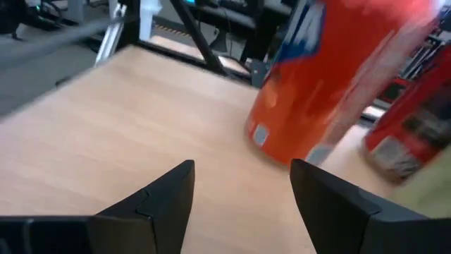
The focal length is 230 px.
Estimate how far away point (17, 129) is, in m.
0.127
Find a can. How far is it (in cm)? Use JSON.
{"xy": [351, 39], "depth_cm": 10.8}
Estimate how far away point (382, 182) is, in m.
0.185
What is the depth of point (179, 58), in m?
0.555
